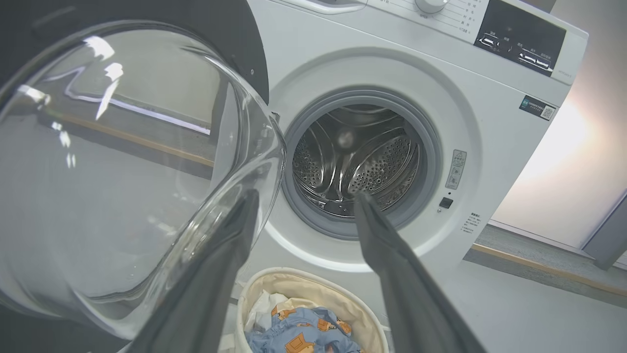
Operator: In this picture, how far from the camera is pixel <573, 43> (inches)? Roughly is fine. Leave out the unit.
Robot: 16
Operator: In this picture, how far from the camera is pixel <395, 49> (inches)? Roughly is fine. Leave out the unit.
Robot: 16
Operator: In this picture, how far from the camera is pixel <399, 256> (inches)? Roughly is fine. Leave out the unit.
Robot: 3
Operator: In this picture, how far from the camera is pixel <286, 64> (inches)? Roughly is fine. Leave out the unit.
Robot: 17
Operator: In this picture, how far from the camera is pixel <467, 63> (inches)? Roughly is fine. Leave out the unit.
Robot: 16
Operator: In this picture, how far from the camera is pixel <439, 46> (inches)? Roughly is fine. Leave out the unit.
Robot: 16
